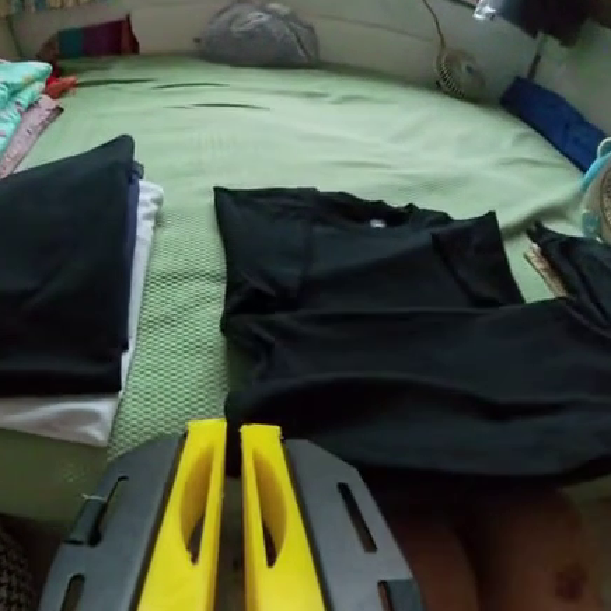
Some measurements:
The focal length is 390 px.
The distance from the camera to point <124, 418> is 38.7 centimetres.
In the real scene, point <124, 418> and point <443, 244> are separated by 57.0 centimetres, point to point.
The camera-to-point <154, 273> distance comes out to 52.7 centimetres.
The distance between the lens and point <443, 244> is 67.9 centimetres.
